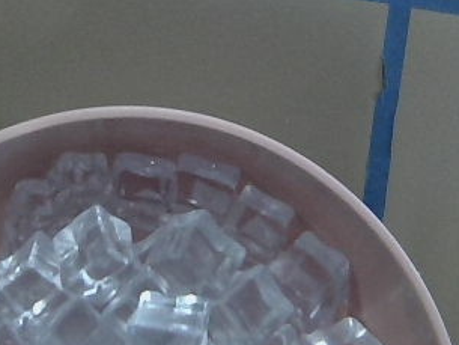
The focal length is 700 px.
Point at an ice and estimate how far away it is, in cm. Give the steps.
Location: (166, 327)
Edges: (128, 335), (206, 340)
Apparent size = √((206 − 128)² + (340 − 335)²) = 78 px
Actual size ≈ 2.7 cm
Depth = focal length × actual size / apparent size = 700 × 2.7 / 78 = 24.2 cm
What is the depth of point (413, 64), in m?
0.309
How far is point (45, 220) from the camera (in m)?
0.254
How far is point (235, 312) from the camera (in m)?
0.242
